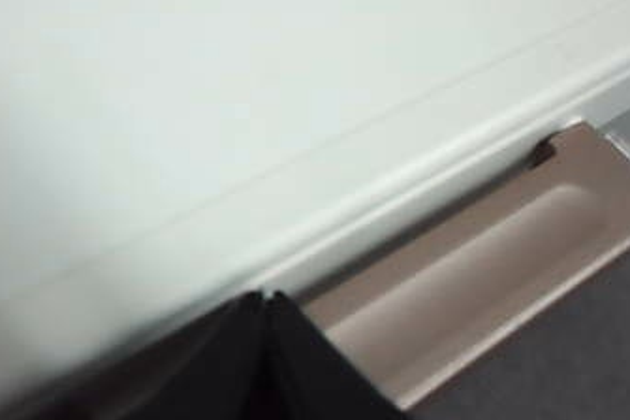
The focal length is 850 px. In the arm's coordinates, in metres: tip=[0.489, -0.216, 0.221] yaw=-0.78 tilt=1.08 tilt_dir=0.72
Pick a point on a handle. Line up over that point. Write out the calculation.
Handle: at (427, 307)
Where the gripper would land: (270, 358)
Offset right in the picture ≈ 0.030 m
Offset up in the picture ≈ 0.017 m
Picture right, in the arm's axes = (cos(yaw), sin(yaw)) = (cos(-0.78), sin(-0.78)) = (0.711, -0.703)
Picture up, in the arm's axes = (-sin(yaw), cos(yaw)) = (0.703, 0.711)
Move = offset right × picture right + offset up × picture up = 0.030 × (0.711, -0.703) + 0.017 × (0.703, 0.711) = (0.033, -0.009) m
Target = tip + move = (0.489, -0.216) + (0.033, -0.009) = (0.522, -0.225) m
Length of the move = √(0.033² + (-0.009)²) = 0.034 m
Already lined up (within 0.02 m)? 0.034 ≥ 0.02, so no
